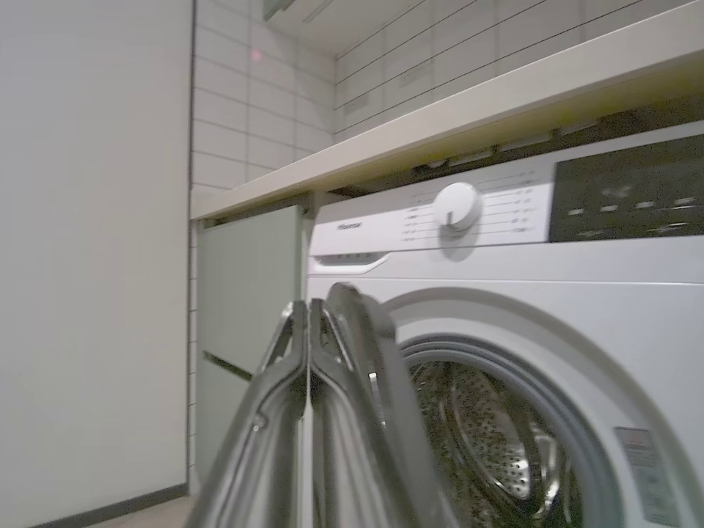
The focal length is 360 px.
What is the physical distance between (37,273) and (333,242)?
0.81 m

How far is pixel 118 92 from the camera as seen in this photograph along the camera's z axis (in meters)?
0.96

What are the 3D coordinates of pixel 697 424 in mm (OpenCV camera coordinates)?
(259, 120, 283)

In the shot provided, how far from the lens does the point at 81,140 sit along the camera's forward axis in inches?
35.38

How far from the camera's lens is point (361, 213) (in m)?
0.59

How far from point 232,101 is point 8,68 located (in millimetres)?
604

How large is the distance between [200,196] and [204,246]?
0.525 ft

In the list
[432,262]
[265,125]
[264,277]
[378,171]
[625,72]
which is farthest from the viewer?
[265,125]

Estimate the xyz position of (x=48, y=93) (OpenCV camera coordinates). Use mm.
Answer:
(-802, -455, 843)

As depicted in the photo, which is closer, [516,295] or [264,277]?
[516,295]

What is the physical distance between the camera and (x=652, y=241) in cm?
33.8

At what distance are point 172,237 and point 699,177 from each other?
113.6cm

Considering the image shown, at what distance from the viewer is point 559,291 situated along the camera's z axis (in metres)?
0.38

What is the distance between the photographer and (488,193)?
44.6 cm

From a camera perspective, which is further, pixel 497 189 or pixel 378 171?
pixel 378 171

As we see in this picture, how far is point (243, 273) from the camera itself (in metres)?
0.90

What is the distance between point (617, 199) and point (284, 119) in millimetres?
1133

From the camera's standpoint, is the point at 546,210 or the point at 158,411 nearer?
the point at 546,210

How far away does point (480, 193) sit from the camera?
452mm

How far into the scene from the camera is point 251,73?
1205 millimetres

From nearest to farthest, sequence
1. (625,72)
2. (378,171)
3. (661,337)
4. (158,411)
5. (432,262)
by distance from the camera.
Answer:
1. (661,337)
2. (625,72)
3. (432,262)
4. (378,171)
5. (158,411)

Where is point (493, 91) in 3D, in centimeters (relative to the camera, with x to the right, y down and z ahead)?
(17.5, -21.5, 46.4)

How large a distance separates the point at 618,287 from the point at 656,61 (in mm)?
216
